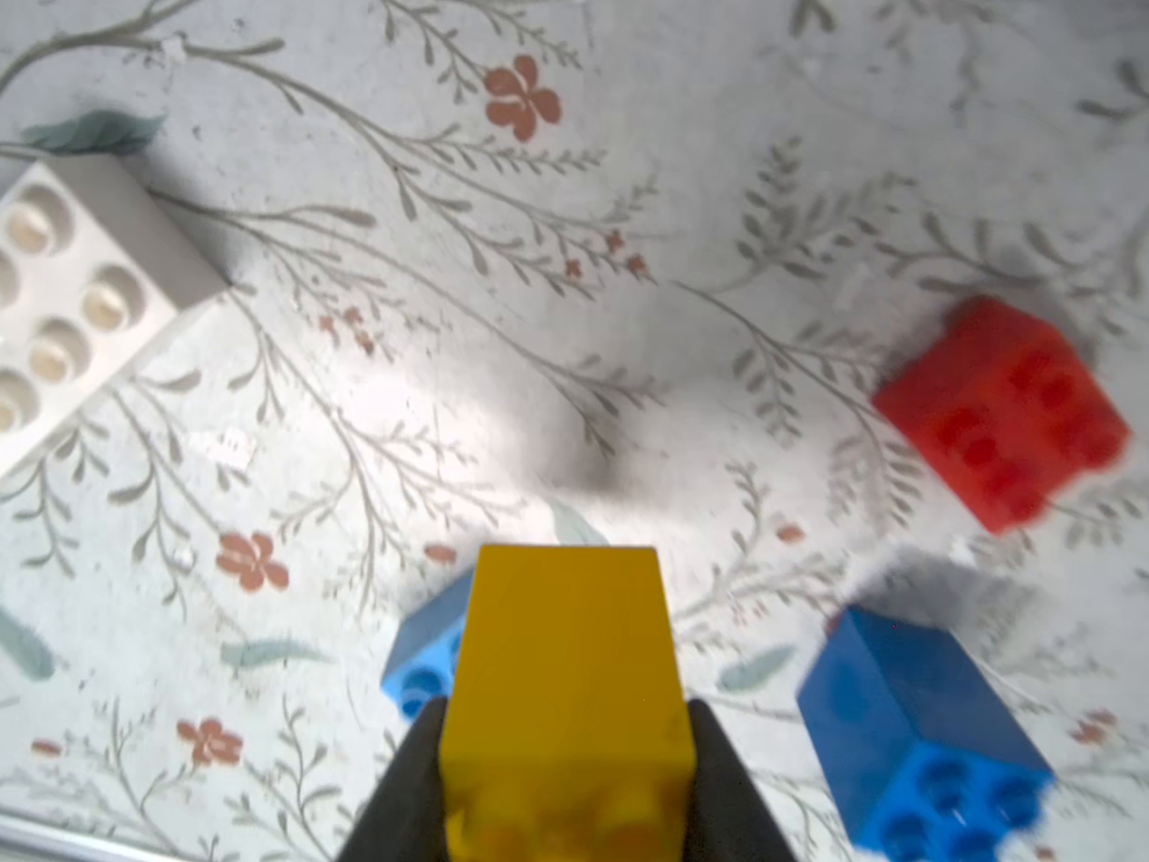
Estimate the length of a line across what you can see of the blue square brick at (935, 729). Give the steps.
Actual span ≈ 4.4 cm
Edge pixels: (835, 804), (992, 688)
Span in the image = √((992 - 835)² + (804 - 688)²) = 195 px
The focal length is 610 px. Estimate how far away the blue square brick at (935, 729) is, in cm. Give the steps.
Distance = focal length · actual span / span in the image = 610 · 4.4 / 195 = 13.8 cm
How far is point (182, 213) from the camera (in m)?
0.13
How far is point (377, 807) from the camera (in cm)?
7.2
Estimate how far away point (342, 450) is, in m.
0.14
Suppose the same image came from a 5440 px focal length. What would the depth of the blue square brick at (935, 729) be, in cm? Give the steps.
Distance = focal length · actual span / span in the image = 5440 · 4.4 / 195 = 122.7 cm
